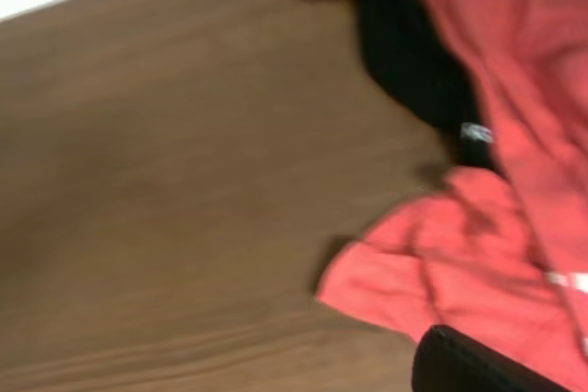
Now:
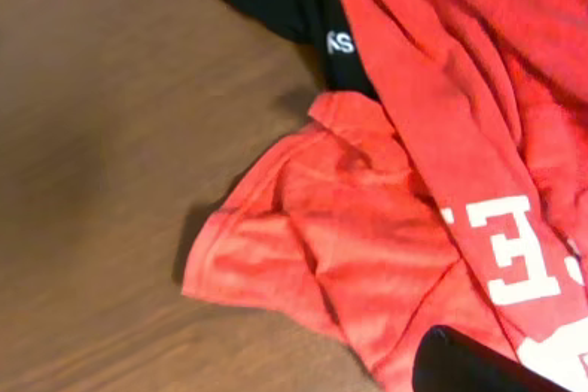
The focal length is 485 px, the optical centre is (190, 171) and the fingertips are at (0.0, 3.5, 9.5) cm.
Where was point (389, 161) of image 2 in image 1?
[510, 229]
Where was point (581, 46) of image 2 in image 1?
out of view
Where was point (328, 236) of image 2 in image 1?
[450, 279]
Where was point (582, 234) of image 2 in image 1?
out of view
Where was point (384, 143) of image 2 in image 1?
[508, 215]
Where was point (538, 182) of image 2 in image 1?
out of view
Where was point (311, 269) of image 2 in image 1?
[432, 303]
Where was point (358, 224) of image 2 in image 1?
[477, 274]
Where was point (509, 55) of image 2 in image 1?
out of view
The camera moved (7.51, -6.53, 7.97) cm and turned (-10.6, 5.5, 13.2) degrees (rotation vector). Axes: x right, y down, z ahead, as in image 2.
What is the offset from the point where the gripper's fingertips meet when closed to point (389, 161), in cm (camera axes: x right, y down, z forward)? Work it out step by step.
Same point in image 1: (510, 229)
Lens distortion: small
Without the rotation = (510, 229) rotated by (10.6, -5.5, -13.2) degrees = (444, 73)
Shift in y = 73 - 161 = -88 px
Pixels from centre = 73 - 171 = -98 px
Depth = (focal length * move down - pixels from centre * move ahead) / shift = (485 * (-6.53) - (-98) * 7.97) / (-88) = (-3167.05 - (-781.06)) / (-88) = -2385.99 / (-88) = 27.1 cm
Right of the camera = (x - centre x) * depth / focal length = (389 - 190) * 27.1 / 485 = 11.1 cm
Down from the camera = (y - centre y) * depth / focal length = (161 - 171) * 27.1 / 485 = -0.6 cm
From the fingertips = (right, down, depth) - fingertips = (11.1, -0.6, 27.1) - (0.0, 3.5, 9.5) = (11.1, -4.1, 17.6) cm
Would the fingertips close on that exact spot? no
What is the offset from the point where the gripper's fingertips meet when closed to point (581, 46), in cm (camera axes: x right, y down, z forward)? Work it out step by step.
Same point in image 1: out of view, so can't triangulate
Depth: about 24.5 cm
Right of the camera: about 20.0 cm
Down from the camera: about -6.4 cm
From the fingertips = (right, down, depth) - fingertips = (20.0, -6.4, 24.5) - (0.0, 3.5, 9.5) = (20.0, -9.9, 15.0) cm
Would the fingertips close on that exact spot? no
